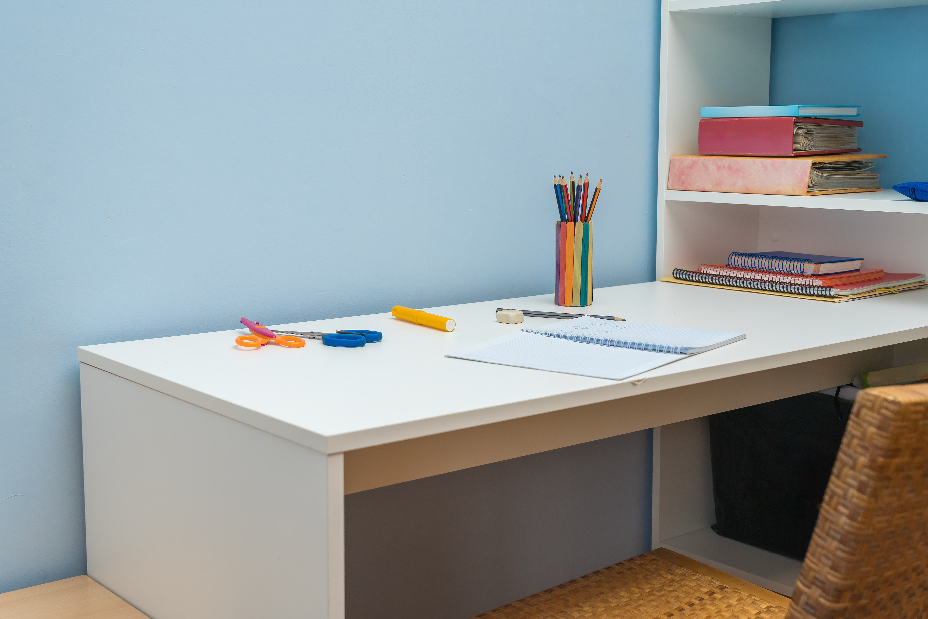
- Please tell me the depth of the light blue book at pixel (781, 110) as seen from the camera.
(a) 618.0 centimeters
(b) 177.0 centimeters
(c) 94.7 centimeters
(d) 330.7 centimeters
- b
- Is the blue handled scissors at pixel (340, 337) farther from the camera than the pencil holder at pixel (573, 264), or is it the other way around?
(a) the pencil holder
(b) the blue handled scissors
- a
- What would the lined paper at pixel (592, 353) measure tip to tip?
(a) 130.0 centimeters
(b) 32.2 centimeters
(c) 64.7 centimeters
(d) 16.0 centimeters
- b
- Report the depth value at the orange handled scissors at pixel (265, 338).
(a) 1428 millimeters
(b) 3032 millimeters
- a
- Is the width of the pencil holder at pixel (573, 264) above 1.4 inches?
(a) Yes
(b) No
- a
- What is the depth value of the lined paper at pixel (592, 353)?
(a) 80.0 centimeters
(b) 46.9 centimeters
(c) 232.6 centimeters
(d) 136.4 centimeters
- d
